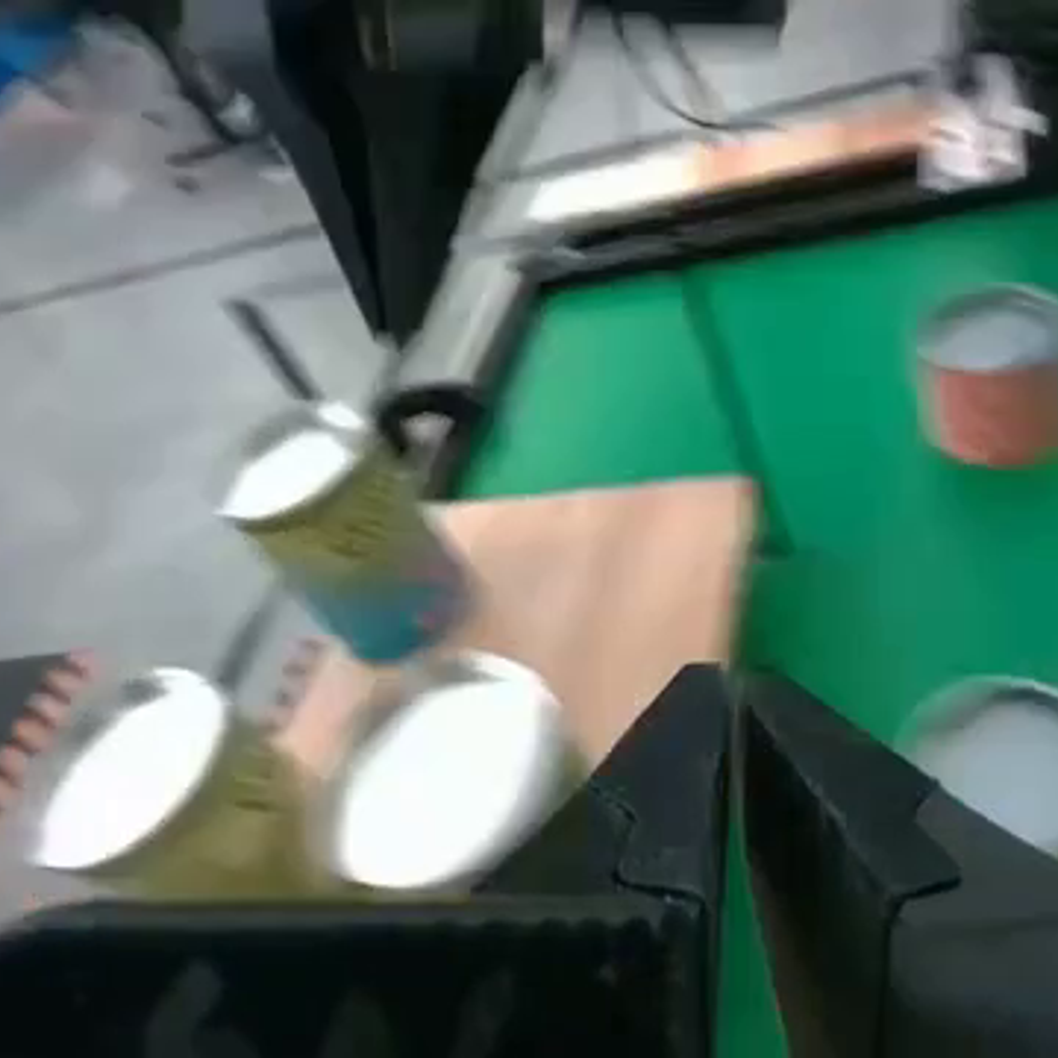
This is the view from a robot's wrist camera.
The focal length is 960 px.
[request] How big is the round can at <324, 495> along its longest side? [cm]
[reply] close to 11.5 centimetres
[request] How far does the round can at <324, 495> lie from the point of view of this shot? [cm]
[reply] About 35.6 centimetres from the camera.
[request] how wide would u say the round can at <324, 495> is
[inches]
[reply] Probably around 2.5 inches.
